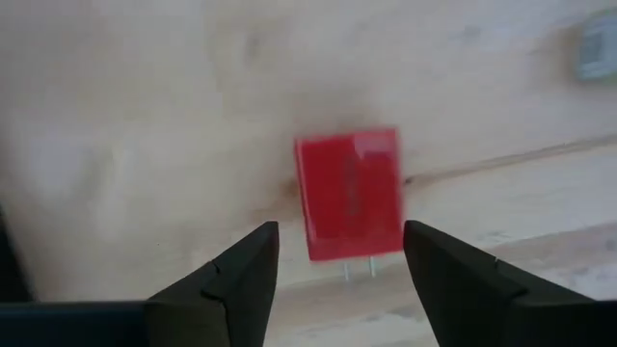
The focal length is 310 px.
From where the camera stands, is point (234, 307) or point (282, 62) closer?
point (234, 307)

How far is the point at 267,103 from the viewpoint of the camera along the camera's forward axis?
6.55 inches

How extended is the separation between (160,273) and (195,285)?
0.470 ft

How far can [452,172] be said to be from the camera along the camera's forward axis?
6.75 inches

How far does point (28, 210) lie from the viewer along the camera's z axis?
179 millimetres

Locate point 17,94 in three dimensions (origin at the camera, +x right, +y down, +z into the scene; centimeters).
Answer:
(-15.9, -4.4, 16.7)

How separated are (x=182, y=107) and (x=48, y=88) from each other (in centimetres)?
7.3

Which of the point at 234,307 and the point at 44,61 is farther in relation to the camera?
the point at 44,61

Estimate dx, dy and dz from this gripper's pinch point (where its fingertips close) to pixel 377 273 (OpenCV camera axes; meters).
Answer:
(0.029, 0.038, 0.073)

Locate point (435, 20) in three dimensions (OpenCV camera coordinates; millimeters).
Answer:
(63, -79, 158)

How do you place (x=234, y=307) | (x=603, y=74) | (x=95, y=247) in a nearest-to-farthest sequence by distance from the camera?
(x=234, y=307), (x=603, y=74), (x=95, y=247)

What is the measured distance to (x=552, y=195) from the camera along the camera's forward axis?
173mm

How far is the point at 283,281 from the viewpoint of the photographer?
18.5 cm

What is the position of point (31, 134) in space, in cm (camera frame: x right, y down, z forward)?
(-15.5, -2.3, 17.1)

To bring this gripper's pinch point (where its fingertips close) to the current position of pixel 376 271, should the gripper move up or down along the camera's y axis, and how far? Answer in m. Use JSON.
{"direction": "down", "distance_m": 0.036}

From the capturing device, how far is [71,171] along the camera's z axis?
0.573 ft

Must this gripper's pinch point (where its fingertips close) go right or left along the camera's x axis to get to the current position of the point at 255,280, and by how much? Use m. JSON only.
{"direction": "left", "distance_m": 0.024}

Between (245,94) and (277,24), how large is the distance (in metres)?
0.039

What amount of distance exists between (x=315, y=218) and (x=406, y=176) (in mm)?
64

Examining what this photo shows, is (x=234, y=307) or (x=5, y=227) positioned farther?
(x=5, y=227)

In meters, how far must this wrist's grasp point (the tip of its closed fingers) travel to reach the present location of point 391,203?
0.040

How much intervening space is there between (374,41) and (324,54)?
0.026 meters

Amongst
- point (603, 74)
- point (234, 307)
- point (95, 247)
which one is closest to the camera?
point (234, 307)

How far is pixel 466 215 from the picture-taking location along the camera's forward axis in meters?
0.176

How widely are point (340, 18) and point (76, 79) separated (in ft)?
0.472

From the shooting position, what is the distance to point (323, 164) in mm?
136

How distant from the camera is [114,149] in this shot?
172 millimetres
